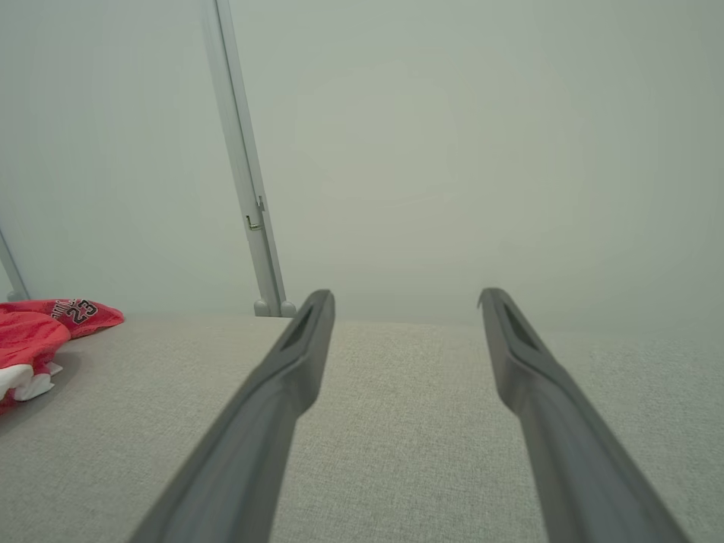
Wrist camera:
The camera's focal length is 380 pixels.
Say which is nearer to the lens: the spot at 411,124 or the spot at 554,64. -> The spot at 554,64.
Tell me how far into the scene the spot at 425,63 sits, measured from the camera. -> Approximately 0.600 m.
Depth of the spot at 352,455 from the viewer? -> Approximately 0.287 m.
